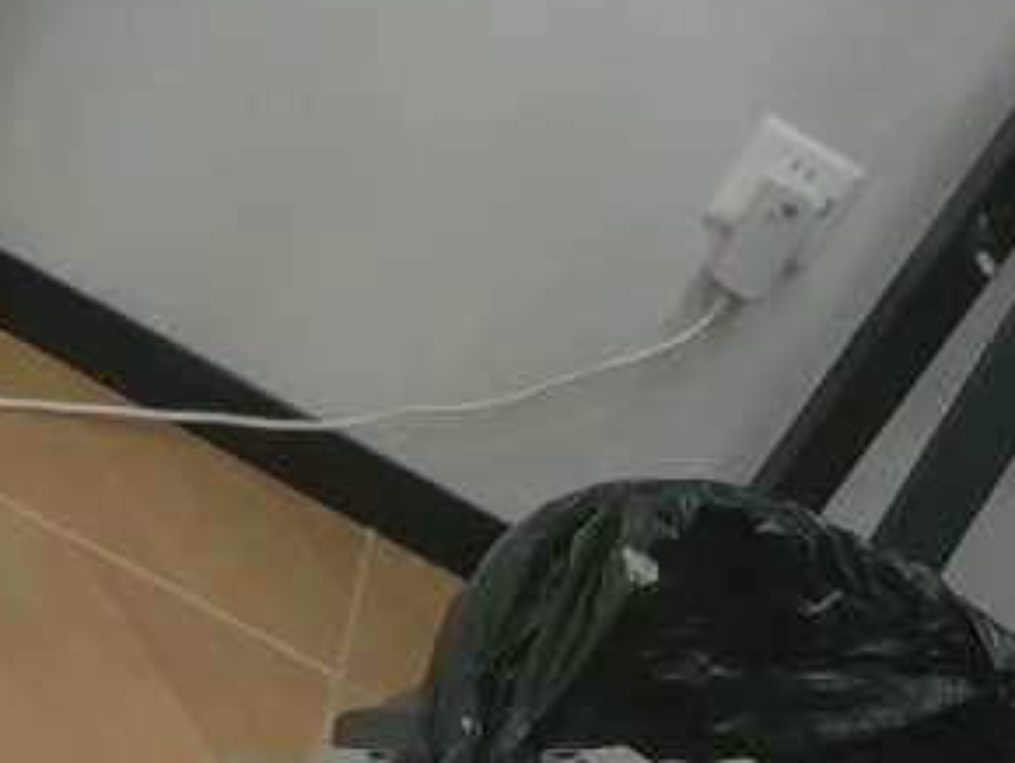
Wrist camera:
Query: Can you estimate how long the wall socket is, in centimetres?
Result: around 12.7cm
Query: Can you estimate how wide the wall socket actually is, in centimetres?
Result: around 7.8cm
Query: Given the wall socket and the trash bin, return the one closer to the camera.
Result: the trash bin
Query: How far apart are the wall socket at pixel (785, 190) and the trash bin at pixel (957, 715) in real space, point to point, in centimetres?
Result: around 79.0cm
